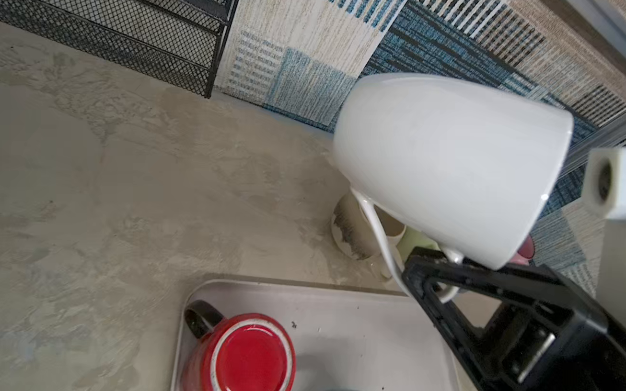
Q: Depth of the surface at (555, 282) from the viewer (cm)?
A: 14.7 cm.
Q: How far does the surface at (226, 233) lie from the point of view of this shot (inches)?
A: 15.8 in.
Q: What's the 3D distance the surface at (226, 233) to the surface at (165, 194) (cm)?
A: 8.0 cm.
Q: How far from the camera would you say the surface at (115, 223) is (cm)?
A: 36.0 cm.
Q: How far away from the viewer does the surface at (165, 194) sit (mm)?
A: 395 mm.
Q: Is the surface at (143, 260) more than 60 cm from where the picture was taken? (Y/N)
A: N.
